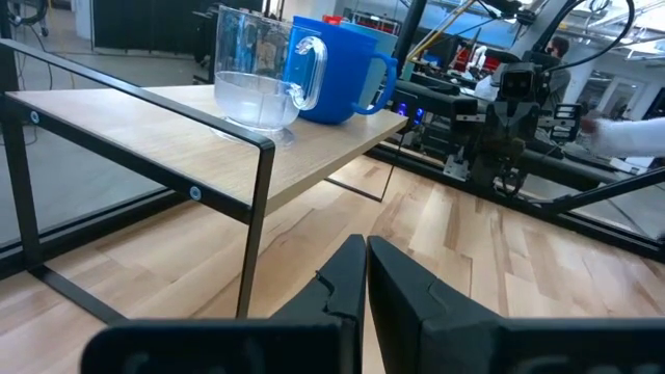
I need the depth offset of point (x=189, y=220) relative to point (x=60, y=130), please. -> 6.0 inches
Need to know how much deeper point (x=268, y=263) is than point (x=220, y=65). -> 3.6 inches
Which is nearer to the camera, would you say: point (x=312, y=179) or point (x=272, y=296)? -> point (x=312, y=179)
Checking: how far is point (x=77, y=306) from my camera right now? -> 9.0 inches
